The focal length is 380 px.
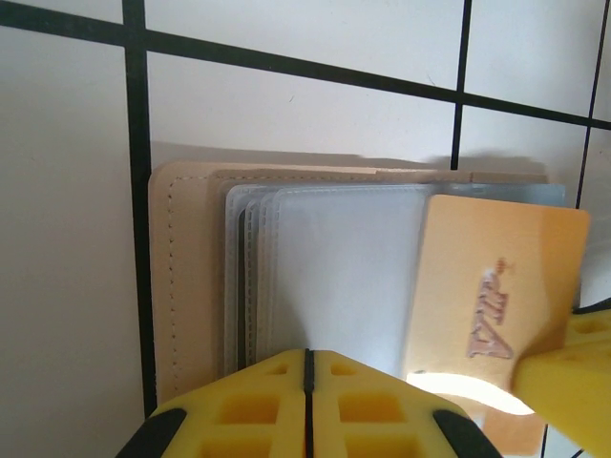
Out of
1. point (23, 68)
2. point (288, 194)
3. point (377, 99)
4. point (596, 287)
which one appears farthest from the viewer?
point (596, 287)

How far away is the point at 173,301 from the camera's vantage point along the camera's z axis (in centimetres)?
8.1

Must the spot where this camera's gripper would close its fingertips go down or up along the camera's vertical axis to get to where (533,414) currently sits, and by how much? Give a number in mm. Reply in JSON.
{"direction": "down", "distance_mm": 34}

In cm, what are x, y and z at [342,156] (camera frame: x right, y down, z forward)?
(1.0, -2.0, 10.2)

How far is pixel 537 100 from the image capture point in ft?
0.49

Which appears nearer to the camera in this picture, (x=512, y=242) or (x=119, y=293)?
(x=119, y=293)

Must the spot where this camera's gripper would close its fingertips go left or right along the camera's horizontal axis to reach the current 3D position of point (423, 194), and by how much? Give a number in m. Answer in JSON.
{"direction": "right", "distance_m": 0.034}

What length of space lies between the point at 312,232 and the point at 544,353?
9.5cm

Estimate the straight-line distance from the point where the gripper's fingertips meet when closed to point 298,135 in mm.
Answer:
58

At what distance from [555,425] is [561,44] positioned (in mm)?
145

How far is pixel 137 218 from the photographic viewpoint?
3.03 inches

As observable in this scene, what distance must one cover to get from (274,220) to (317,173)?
2.1 centimetres

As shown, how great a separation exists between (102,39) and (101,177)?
0.03 meters

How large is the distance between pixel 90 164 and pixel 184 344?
0.140 ft

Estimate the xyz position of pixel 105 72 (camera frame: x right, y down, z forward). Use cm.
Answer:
(-3.7, -3.0, 7.0)

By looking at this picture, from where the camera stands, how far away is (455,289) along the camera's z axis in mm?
117

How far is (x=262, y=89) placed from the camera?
0.09 m

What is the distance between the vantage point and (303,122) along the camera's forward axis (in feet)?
0.31

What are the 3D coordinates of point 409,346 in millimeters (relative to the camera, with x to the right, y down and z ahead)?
(33, 36, 118)

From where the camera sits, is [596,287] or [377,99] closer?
[377,99]

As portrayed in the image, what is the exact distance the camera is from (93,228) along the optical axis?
7.3 centimetres

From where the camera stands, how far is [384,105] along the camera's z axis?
107 mm

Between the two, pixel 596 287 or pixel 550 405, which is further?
pixel 596 287

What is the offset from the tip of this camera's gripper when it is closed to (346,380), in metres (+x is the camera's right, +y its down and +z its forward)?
(0.007, -0.005, -0.020)

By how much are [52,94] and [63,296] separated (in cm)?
3.7

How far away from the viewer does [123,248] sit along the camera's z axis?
76 millimetres

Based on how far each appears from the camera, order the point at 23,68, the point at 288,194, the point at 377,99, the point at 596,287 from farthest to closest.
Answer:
the point at 596,287, the point at 377,99, the point at 288,194, the point at 23,68
